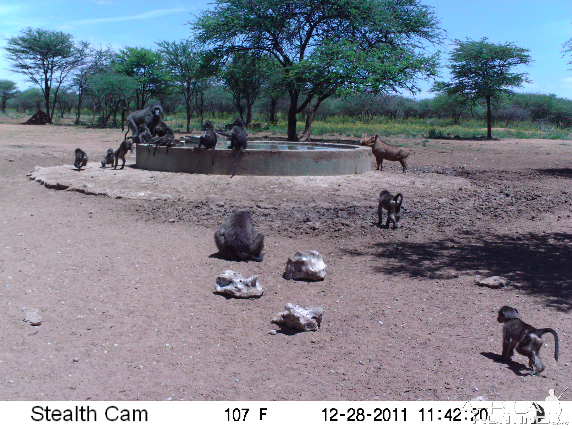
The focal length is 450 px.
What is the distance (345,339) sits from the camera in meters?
4.02

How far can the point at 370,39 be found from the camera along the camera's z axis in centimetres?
2148

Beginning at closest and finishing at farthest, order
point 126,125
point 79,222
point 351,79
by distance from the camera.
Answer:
1. point 79,222
2. point 351,79
3. point 126,125

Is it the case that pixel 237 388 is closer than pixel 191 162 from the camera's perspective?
Yes

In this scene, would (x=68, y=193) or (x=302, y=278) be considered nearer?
(x=302, y=278)

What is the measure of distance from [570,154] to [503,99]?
18.0m

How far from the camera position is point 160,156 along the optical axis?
1077 cm

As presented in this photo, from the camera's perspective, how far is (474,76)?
98.6 feet

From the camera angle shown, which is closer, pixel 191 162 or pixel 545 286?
pixel 545 286

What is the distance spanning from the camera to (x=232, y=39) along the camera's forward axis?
21625 millimetres

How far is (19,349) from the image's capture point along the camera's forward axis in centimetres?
356

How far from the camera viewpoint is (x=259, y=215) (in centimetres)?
830

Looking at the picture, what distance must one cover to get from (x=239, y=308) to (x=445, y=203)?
6.40 metres

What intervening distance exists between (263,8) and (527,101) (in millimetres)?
42233

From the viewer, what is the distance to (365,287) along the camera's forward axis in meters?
5.27

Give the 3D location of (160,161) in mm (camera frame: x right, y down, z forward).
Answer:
(-2995, -1261, 10820)

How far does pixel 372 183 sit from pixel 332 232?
2971mm

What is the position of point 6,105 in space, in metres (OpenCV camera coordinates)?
(-41.06, -15.99, 66.88)

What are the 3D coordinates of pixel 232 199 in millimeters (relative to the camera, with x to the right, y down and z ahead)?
(-1026, -292, 8773)

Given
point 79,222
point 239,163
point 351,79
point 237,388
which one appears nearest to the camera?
point 237,388

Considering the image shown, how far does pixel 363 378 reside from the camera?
3381mm

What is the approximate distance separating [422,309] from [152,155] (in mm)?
8216

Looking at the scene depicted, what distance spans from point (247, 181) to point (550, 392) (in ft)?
23.5
